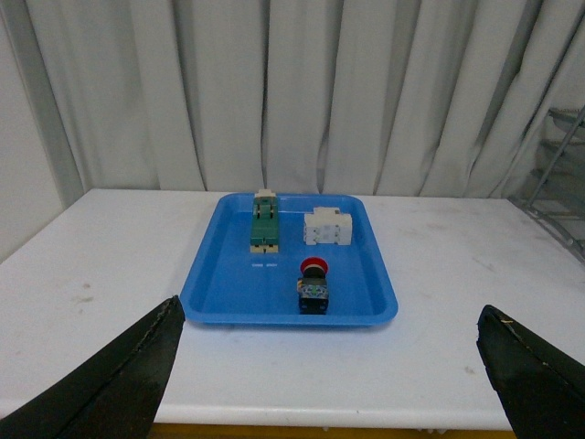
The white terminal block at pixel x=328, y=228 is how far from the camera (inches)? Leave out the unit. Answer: 22
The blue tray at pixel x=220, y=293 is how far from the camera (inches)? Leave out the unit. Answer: 19
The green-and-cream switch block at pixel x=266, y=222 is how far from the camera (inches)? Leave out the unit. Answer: 23
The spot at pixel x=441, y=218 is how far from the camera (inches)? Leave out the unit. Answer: 26
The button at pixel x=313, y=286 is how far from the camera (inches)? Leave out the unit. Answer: 18
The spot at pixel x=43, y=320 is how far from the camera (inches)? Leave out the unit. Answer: 17
